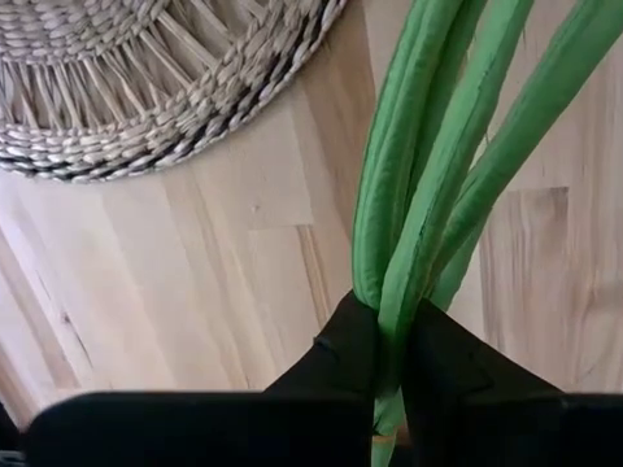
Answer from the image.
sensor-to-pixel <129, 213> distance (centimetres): 27.7
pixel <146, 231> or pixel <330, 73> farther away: pixel <146, 231>
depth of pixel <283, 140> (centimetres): 23.1
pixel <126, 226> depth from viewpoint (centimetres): 28.2
